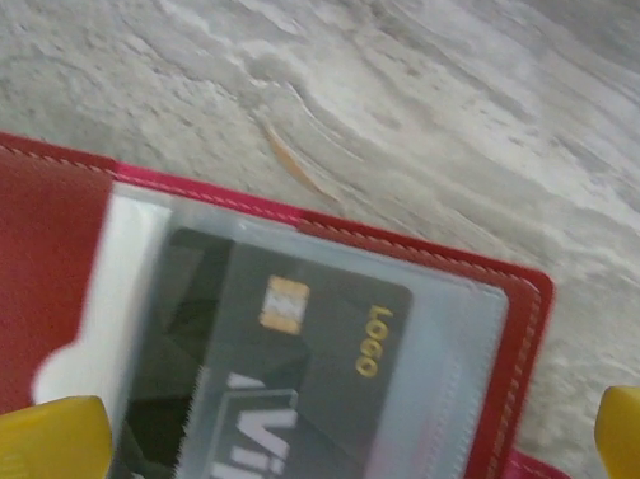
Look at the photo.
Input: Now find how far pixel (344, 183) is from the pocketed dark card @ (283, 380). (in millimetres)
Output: approximately 46 millimeters
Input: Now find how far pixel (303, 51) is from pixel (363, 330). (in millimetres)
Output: approximately 64 millimeters
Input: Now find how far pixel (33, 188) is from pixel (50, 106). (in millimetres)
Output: approximately 23 millimeters
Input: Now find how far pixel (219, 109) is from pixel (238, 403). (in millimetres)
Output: approximately 66 millimeters
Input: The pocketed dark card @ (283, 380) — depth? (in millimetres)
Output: approximately 108 millimeters
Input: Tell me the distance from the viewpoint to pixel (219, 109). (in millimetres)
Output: approximately 116 millimeters
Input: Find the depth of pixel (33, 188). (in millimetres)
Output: approximately 109 millimeters
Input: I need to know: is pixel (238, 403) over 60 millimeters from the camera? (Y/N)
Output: Y
